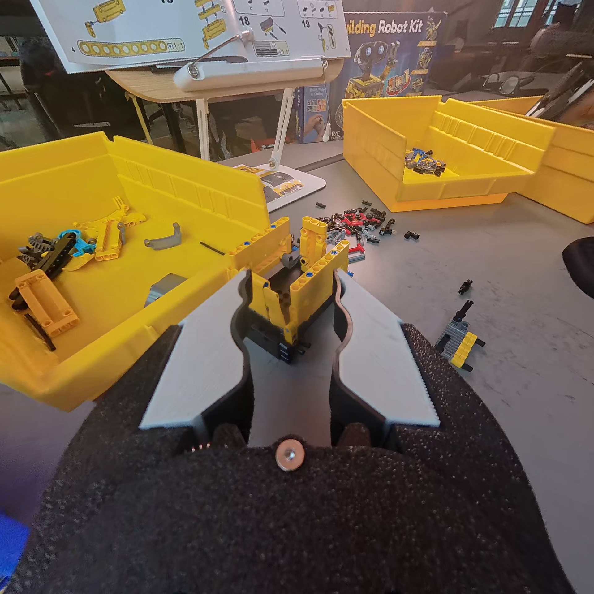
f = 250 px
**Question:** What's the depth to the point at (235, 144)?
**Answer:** The point at (235, 144) sits about 2128mm away.

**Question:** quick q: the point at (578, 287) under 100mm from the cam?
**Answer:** No

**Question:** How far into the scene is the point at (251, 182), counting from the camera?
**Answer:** I'd estimate 227mm.

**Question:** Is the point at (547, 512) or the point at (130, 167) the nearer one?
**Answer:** Closer: the point at (547, 512)

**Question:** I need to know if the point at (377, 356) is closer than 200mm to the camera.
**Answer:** Yes

